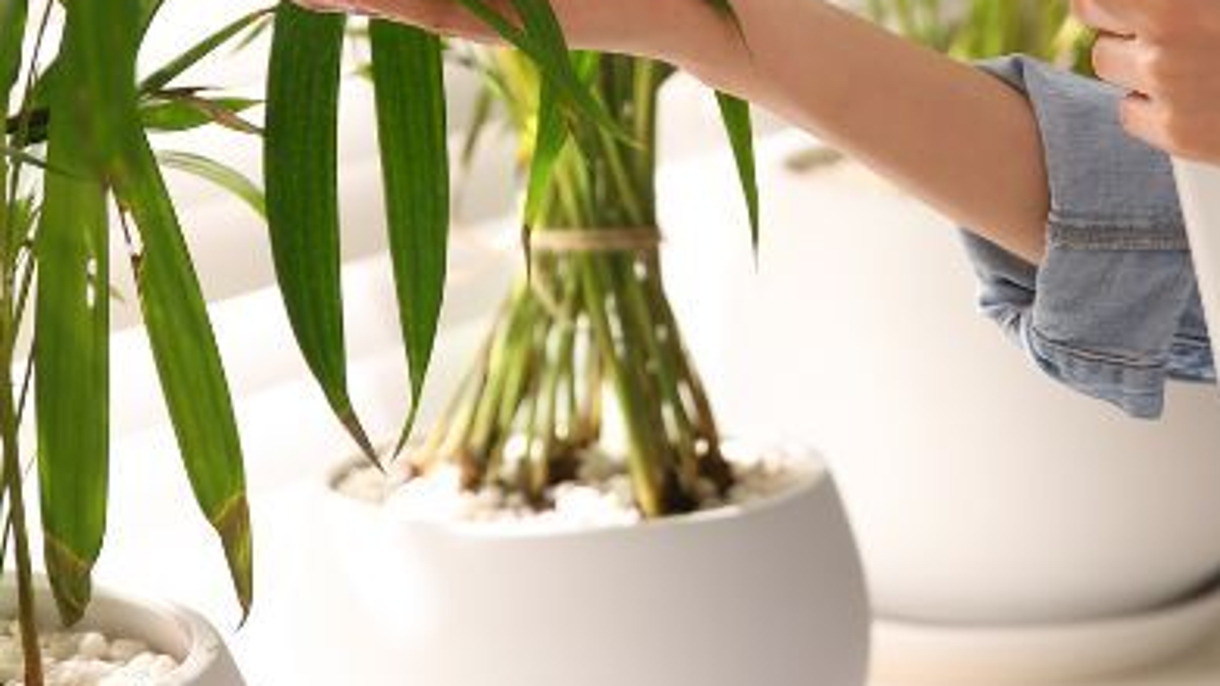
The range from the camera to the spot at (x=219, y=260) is 1.99 metres.
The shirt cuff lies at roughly 1.56 metres from the camera.
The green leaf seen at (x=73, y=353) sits 1.32 metres from the camera.
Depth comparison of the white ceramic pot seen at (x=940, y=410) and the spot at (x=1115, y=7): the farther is the white ceramic pot seen at (x=940, y=410).
